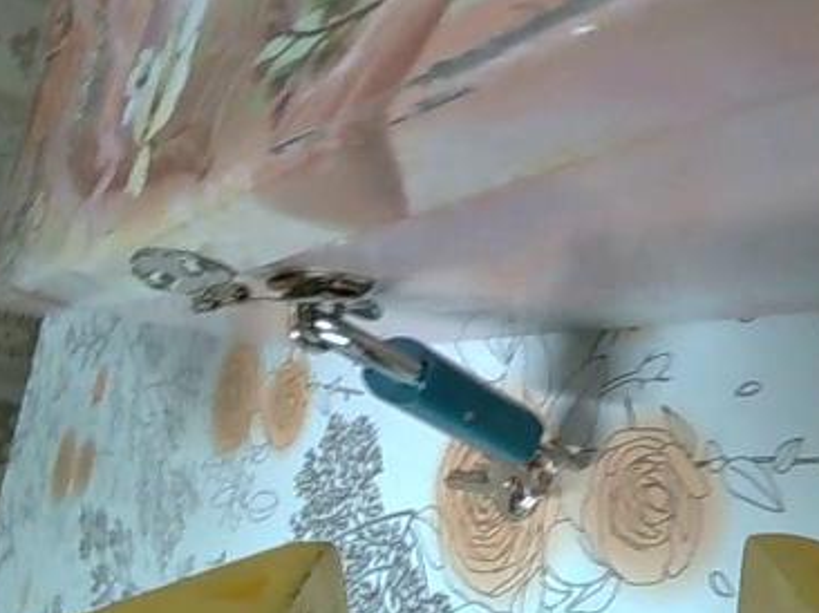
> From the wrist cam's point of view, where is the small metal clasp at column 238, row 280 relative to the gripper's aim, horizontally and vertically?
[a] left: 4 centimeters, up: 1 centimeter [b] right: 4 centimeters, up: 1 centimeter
a
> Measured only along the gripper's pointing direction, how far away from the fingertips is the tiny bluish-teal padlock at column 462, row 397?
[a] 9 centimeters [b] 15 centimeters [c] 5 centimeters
c
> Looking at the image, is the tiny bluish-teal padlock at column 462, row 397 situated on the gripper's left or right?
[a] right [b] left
b
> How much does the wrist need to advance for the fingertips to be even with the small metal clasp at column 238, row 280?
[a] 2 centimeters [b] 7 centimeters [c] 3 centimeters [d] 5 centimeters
d
